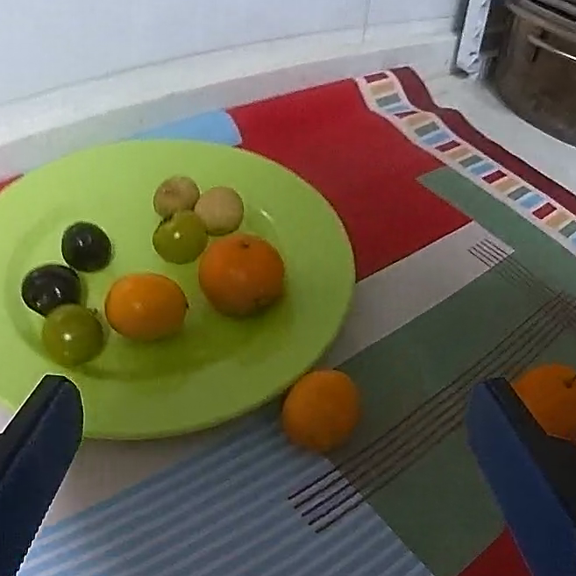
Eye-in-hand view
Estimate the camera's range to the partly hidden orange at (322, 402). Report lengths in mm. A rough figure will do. 206 mm
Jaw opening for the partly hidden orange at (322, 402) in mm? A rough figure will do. 31 mm
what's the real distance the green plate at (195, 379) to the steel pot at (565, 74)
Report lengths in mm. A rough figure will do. 403 mm
